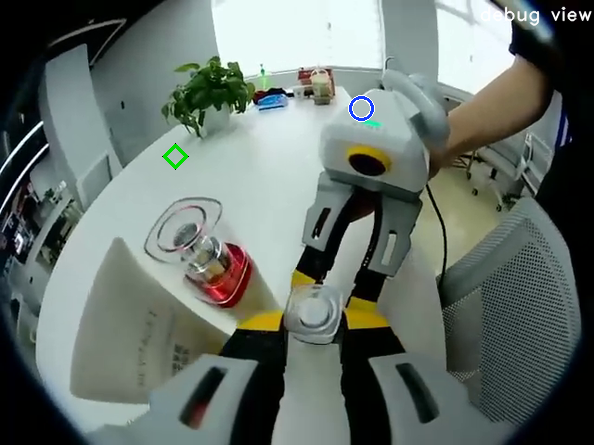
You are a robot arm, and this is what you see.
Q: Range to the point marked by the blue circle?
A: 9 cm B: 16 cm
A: A
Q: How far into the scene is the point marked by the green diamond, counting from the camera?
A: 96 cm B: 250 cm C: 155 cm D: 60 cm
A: D
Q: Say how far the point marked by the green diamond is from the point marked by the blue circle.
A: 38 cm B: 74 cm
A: B
